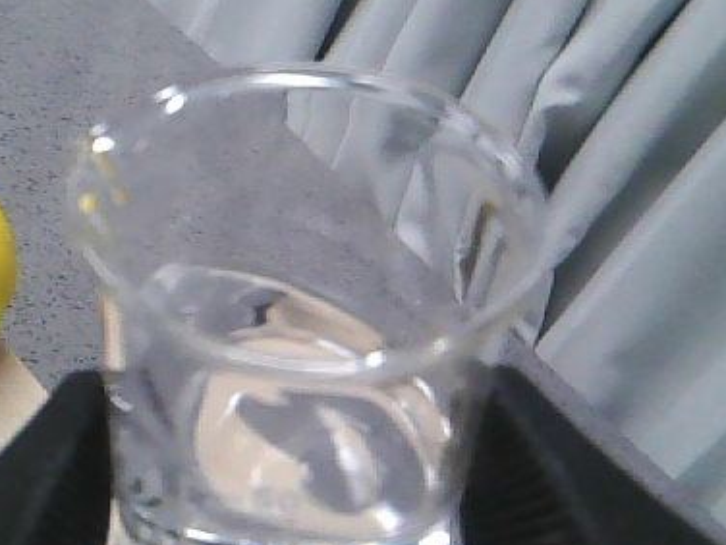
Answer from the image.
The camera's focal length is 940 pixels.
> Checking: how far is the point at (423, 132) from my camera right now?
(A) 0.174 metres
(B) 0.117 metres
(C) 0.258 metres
B
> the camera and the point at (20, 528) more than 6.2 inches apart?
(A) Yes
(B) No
B
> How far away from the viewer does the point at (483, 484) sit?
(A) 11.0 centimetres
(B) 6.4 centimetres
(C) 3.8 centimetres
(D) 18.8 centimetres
A
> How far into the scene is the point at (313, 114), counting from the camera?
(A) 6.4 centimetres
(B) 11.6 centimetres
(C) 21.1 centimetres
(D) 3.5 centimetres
B
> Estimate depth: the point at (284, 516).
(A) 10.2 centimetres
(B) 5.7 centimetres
A
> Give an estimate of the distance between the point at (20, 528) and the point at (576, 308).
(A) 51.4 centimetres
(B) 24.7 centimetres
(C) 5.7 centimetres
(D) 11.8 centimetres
A
